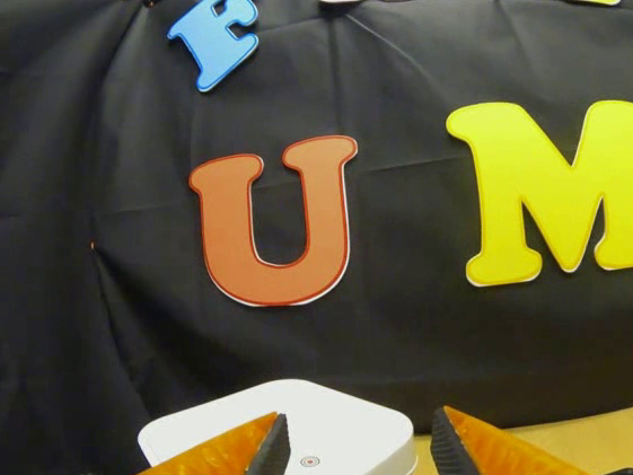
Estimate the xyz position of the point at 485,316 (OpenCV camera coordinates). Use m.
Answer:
(0.235, 0.124, 0.453)

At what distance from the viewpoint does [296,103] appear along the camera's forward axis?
0.564 m

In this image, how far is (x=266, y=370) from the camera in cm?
56.4

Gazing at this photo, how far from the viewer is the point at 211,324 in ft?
1.946

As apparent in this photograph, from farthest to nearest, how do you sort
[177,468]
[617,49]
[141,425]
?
[141,425] → [617,49] → [177,468]

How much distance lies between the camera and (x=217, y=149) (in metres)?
0.609

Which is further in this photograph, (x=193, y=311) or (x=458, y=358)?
(x=193, y=311)

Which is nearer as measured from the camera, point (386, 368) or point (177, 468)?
point (177, 468)

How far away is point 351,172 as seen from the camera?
0.522 m

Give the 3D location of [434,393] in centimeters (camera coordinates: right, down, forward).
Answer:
(17.9, 27.5, 49.0)

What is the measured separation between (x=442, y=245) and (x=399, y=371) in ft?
0.737

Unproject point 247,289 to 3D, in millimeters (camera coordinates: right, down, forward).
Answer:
(-112, 93, 569)

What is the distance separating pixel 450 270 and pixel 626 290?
285mm

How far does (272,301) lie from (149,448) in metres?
0.351

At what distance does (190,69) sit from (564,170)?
728 millimetres

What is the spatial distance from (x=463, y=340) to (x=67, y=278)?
745mm

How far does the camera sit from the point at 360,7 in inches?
21.06

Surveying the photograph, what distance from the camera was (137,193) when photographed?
65.4cm

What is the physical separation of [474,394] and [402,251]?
28.6cm

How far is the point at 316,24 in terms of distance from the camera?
56.4 centimetres

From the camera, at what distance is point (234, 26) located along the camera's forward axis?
62.9cm

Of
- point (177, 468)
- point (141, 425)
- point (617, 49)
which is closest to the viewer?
point (177, 468)

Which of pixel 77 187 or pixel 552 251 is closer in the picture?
pixel 552 251
